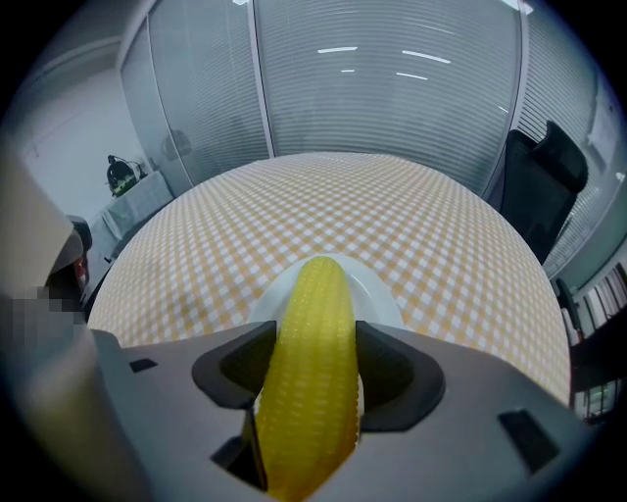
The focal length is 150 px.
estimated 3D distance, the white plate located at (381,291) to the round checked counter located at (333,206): 164 millimeters
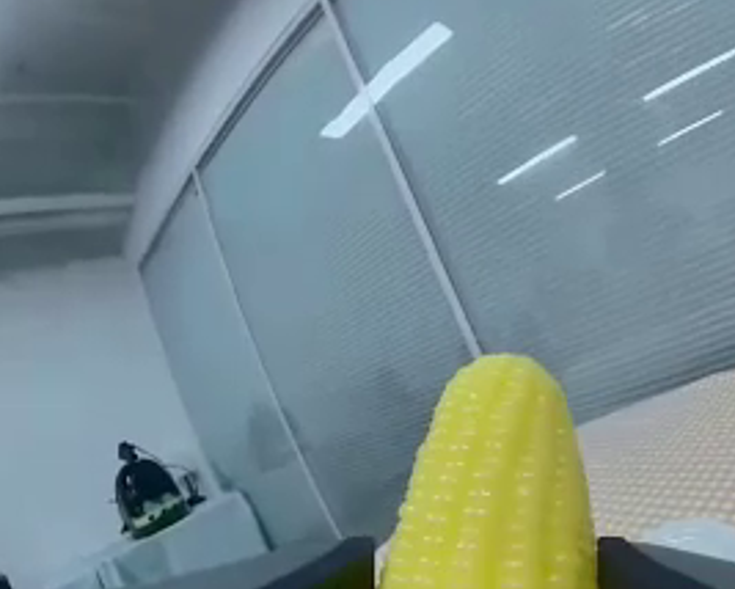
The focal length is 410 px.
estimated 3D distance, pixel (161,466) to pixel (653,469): 2399 millimeters
